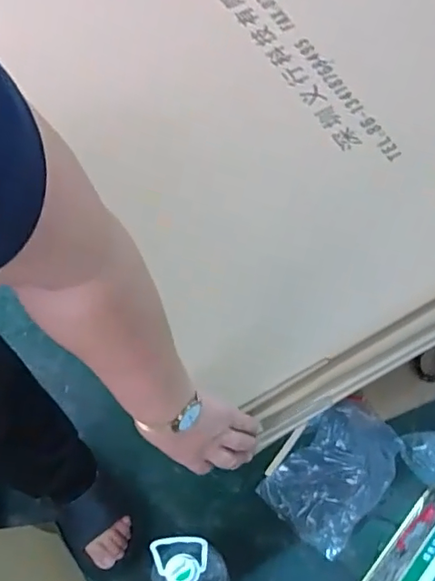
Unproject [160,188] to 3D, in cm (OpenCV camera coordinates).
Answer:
(-6.8, -11.3, 75.3)

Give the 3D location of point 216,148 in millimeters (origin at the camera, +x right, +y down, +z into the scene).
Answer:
(3, -164, 772)

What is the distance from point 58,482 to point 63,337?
20.23 inches

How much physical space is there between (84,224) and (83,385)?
789mm

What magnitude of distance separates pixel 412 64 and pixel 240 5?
0.261m

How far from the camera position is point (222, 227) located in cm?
73.7

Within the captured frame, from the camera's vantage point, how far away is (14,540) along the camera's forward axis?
791mm

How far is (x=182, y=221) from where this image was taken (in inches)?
29.27

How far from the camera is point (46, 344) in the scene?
3.597 feet

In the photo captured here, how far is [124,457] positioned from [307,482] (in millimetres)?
344

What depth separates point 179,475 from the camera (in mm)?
965

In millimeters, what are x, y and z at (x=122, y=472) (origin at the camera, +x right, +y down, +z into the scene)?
(-177, 340, 973)

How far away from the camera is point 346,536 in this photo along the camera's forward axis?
0.875 m

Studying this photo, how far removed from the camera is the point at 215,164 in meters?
0.761

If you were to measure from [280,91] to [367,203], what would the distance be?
0.190 metres

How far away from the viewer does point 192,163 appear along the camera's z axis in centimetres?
76.2

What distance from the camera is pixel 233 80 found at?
81.1 centimetres
